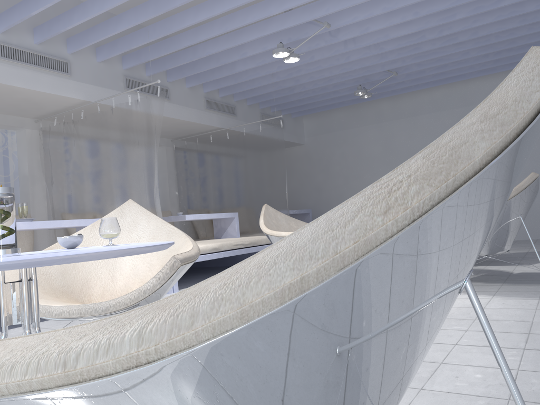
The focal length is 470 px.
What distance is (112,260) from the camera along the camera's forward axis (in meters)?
2.37

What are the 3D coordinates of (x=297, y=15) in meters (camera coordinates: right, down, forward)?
(0.27, -1.80, 4.51)

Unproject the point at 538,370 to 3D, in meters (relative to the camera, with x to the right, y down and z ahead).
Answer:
(0.89, 0.56, 1.56)

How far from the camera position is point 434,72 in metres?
6.53

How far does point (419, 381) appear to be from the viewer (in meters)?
1.55

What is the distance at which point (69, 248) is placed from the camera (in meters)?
1.55

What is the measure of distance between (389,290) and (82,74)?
5.11 m

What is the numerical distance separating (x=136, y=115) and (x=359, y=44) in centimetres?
260

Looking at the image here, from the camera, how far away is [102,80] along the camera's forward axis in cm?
509

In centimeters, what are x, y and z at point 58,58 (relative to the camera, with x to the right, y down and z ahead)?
(-209, -143, 464)

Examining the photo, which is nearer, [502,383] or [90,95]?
[502,383]

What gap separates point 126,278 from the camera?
231 cm

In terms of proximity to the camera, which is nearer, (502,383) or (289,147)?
(502,383)

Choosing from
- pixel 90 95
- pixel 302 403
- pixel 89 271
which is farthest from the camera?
pixel 90 95

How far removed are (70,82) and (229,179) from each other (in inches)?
102

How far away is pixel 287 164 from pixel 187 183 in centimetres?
263

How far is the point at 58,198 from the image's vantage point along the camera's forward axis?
17.0 feet

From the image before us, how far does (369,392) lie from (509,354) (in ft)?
5.00

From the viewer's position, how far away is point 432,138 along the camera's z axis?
767cm

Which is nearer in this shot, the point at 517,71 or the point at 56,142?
the point at 517,71

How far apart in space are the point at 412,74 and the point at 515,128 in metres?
6.71

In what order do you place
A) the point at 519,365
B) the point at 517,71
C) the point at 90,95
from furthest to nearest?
1. the point at 90,95
2. the point at 519,365
3. the point at 517,71

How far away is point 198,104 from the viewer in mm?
6404
